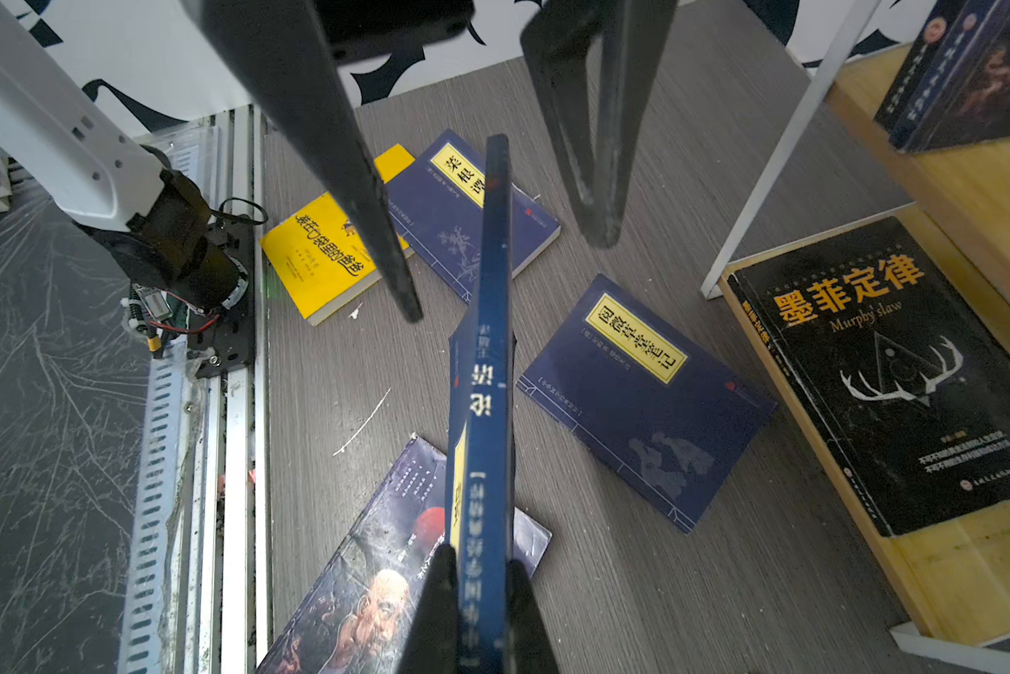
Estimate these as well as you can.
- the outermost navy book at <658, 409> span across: 13.0 cm
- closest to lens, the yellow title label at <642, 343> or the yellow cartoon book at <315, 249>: The yellow title label
